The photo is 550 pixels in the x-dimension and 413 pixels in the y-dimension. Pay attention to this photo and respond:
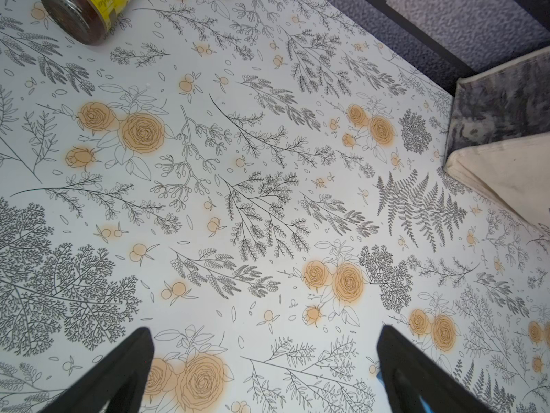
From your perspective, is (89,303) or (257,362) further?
(257,362)

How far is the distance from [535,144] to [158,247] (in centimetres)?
41.8

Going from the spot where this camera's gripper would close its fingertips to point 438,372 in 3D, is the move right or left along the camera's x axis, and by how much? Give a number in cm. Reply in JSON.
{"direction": "right", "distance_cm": 5.3}

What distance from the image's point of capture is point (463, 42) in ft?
1.118

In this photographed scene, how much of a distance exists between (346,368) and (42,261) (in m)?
0.294

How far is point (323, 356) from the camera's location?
242mm

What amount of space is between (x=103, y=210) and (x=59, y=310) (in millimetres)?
79

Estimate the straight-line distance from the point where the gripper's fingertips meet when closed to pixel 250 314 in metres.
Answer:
0.137

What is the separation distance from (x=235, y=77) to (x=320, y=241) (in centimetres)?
19.6

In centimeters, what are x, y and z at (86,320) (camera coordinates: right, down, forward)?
(-15.1, 8.5, 17.7)

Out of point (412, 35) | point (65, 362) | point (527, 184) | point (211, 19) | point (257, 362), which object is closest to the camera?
point (65, 362)

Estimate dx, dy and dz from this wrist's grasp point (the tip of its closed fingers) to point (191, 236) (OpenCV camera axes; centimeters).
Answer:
(-7.3, -2.4, 12.0)

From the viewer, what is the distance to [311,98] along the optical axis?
0.290 metres

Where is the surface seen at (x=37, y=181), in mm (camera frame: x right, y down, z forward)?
(-196, -19, 179)

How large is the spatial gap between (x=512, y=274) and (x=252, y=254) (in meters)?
0.395

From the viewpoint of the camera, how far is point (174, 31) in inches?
9.49

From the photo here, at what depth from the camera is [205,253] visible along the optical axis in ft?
0.712

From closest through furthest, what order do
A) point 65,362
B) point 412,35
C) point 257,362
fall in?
1. point 65,362
2. point 257,362
3. point 412,35

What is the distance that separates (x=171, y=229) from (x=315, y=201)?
0.156 m

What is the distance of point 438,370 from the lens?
7.2 cm

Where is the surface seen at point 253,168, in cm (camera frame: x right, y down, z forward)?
(-2.4, -3.9, 24.8)

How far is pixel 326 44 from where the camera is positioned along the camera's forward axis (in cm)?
31.2

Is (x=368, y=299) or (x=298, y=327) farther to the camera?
(x=368, y=299)

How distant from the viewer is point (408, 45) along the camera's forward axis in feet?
1.184

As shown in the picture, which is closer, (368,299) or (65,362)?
(65,362)

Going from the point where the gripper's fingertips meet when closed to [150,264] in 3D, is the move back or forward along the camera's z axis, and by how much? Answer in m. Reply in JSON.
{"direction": "forward", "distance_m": 0.104}

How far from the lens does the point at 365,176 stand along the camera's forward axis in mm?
299
